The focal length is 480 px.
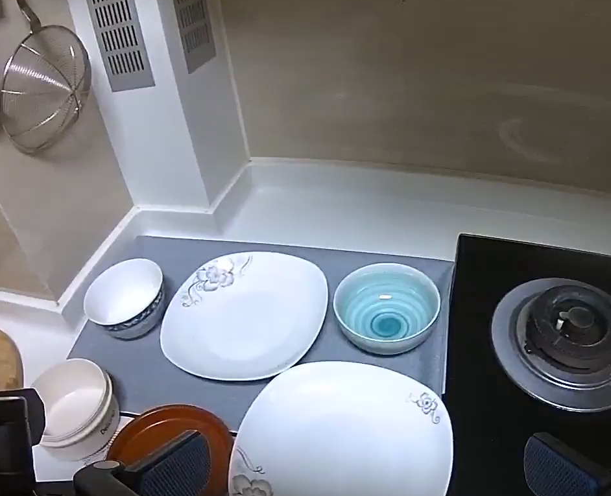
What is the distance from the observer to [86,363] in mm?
552

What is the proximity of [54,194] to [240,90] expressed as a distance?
332 millimetres

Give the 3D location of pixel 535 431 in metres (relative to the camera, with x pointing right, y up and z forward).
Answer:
(0.242, -0.191, 0.447)

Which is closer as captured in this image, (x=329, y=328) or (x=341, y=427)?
(x=341, y=427)

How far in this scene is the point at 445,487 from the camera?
39.6 centimetres

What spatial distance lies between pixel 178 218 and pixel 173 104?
199 mm

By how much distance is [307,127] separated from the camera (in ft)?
2.545

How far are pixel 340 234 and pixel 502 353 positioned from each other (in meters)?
0.310

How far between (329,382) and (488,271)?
0.283m

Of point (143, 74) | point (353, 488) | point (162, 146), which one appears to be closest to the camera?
point (353, 488)

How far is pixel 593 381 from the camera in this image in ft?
1.545

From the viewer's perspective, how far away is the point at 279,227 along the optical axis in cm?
77.4

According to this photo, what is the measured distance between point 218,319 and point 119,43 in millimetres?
407

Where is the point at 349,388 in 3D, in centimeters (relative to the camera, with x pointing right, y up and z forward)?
(4.6, -15.2, 51.2)

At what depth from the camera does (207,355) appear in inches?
22.70

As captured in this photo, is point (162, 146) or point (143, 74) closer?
point (143, 74)

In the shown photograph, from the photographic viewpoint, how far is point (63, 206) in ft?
2.078

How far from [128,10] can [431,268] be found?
545mm

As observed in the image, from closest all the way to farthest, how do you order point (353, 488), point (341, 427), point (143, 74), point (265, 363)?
1. point (353, 488)
2. point (341, 427)
3. point (265, 363)
4. point (143, 74)

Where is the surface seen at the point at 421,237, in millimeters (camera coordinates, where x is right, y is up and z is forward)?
(171, 17, 710)

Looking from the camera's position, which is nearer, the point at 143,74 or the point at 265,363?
the point at 265,363

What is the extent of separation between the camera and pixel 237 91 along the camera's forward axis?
2.521 ft

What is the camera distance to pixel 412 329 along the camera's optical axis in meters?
0.575
